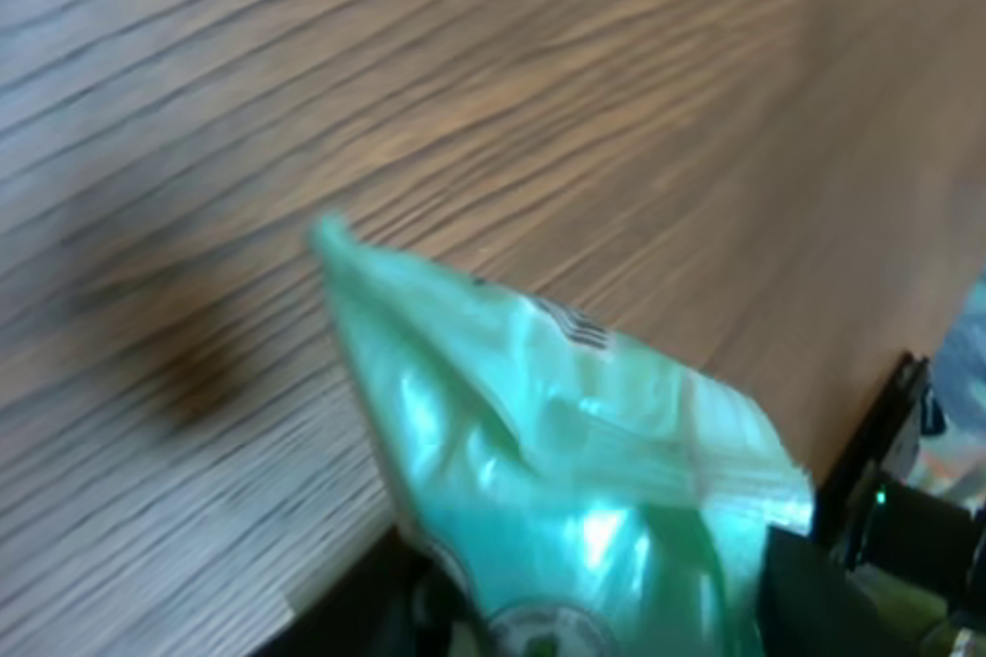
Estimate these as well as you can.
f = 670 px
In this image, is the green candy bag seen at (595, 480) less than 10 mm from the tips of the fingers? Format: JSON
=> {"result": false}
